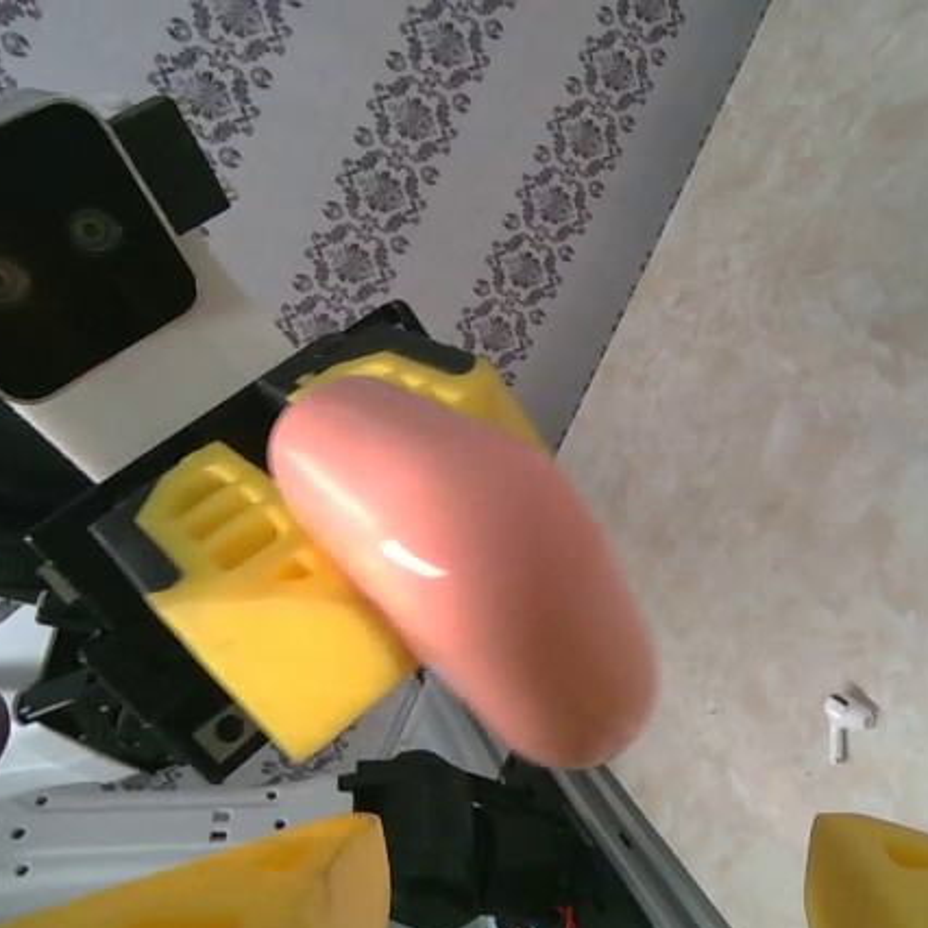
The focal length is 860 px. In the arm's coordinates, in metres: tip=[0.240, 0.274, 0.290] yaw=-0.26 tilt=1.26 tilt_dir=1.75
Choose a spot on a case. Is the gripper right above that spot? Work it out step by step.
Case: at (473, 567)
Where the gripper would land: right of the image
Gap right in the image ≈ 0.007 m, ignoring height (the point only appears left of the landing spot because of the viewpoint)
Gap up in the image ≈ 0.026 m
Image right, in the arm's axes = (cos(yaw), sin(yaw)) = (cos(-0.26), sin(-0.26)) = (0.966, -0.257)
Image up, in the arm's axes = (-sin(yaw), cos(yaw)) = (0.257, 0.966)
Move = gap right × image right + gap up × image up = 0.007 × (0.966, -0.257) + 0.026 × (0.257, 0.966) = (0.013, 0.023) m
New position = tip + move = (0.240, 0.274) + (0.013, 0.023) = (0.253, 0.297) m
Distance to move = √(0.013² + 0.023²) = 0.026 m
Lined up (within 0.02 m)? 0.026 ≥ 0.02, so no
